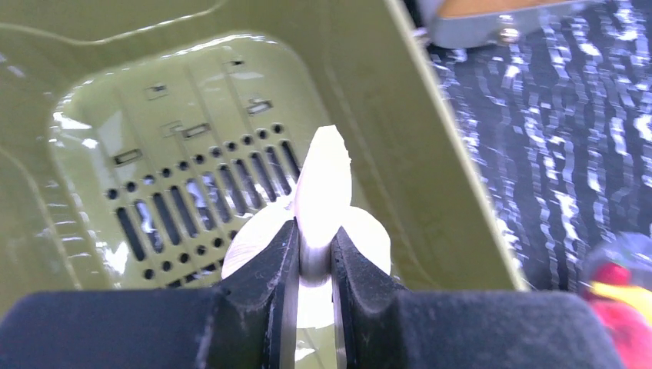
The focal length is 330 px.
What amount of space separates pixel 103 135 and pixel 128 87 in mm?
48

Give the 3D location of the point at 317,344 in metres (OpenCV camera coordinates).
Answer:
(-0.002, 0.146, 0.307)

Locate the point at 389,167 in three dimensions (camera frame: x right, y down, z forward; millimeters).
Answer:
(57, -16, 274)

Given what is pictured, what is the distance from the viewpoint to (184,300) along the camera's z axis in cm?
3.3

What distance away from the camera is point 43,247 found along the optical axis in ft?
0.734

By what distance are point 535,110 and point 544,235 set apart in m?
0.161

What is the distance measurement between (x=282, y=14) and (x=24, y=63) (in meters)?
0.195

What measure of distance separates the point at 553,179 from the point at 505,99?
120mm

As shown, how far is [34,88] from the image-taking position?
246mm

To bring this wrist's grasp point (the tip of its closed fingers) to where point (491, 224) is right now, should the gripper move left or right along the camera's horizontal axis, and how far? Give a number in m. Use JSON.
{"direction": "right", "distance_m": 0.106}

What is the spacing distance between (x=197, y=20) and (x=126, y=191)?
161mm

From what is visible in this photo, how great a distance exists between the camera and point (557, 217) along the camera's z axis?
1.369 ft

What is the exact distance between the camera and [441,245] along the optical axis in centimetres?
24.9

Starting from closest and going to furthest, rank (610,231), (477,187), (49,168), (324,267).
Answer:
(324,267) < (477,187) < (49,168) < (610,231)

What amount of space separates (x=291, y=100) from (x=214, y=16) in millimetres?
98

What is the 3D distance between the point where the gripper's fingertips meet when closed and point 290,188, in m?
0.176

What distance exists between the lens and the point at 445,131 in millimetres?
202

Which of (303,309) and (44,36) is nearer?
(303,309)

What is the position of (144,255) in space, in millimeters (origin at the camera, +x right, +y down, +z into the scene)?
(-153, 59, 287)

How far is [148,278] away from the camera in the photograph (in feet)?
0.949

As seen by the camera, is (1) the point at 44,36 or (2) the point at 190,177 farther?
(2) the point at 190,177

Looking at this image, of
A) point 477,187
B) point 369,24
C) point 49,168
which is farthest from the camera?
point 49,168

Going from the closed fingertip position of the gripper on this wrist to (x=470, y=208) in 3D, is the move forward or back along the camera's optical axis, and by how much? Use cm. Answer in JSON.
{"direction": "forward", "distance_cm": 5.9}

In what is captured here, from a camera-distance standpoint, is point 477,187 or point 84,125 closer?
point 477,187

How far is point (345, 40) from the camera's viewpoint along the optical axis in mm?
253

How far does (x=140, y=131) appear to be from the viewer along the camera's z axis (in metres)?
0.294

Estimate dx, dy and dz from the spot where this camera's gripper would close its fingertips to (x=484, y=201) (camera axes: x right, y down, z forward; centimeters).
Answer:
(10.2, -1.1, 5.1)
